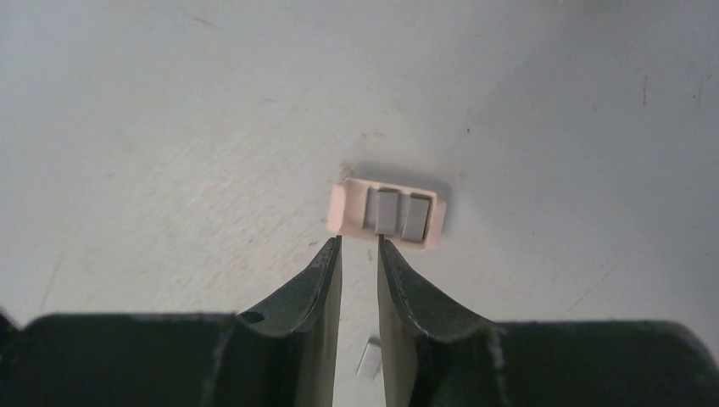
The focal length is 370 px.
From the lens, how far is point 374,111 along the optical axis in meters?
0.217

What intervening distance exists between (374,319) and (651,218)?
0.593 feet

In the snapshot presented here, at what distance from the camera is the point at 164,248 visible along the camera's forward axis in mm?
248

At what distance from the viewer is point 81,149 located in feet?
0.781

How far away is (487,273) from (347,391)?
0.426ft

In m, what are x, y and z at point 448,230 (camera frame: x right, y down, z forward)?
(0.053, 0.017, 0.228)

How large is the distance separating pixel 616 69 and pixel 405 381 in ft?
0.720

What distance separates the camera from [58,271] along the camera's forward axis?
259 mm

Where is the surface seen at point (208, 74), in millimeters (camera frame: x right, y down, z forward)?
(-94, -79, 220)

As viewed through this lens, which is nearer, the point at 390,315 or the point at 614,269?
the point at 390,315

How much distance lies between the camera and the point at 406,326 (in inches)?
2.62

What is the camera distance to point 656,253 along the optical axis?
22.0cm

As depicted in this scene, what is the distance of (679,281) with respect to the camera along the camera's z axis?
22.2 cm

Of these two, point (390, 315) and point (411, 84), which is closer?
point (390, 315)

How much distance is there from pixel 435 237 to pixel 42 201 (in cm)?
26.7

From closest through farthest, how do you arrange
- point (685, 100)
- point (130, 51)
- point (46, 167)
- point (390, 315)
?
point (390, 315) → point (685, 100) → point (130, 51) → point (46, 167)

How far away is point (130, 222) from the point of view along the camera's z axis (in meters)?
0.246

